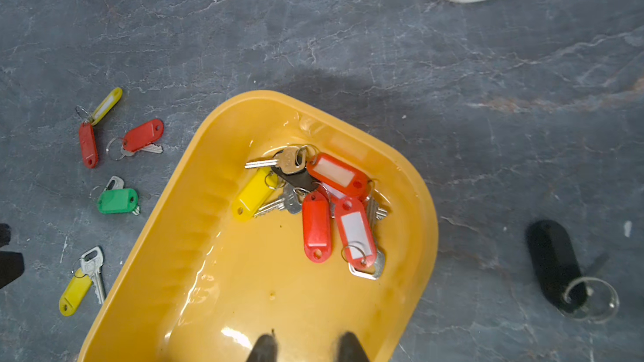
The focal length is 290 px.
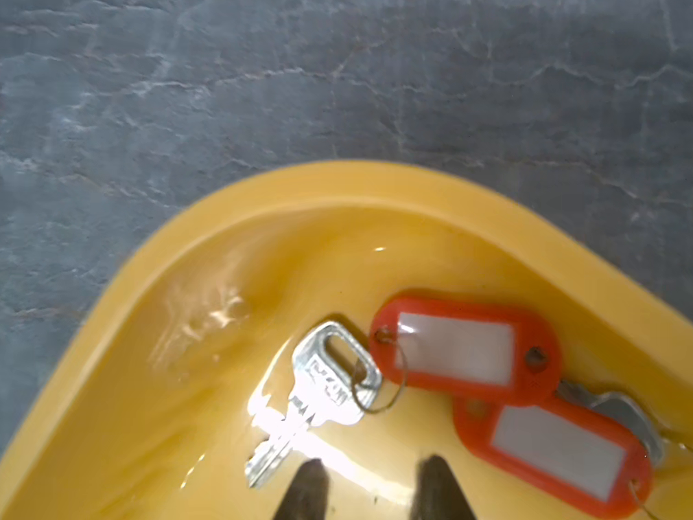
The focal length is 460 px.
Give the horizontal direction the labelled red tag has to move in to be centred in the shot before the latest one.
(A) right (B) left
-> A
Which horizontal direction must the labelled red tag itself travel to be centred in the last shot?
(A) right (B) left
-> B
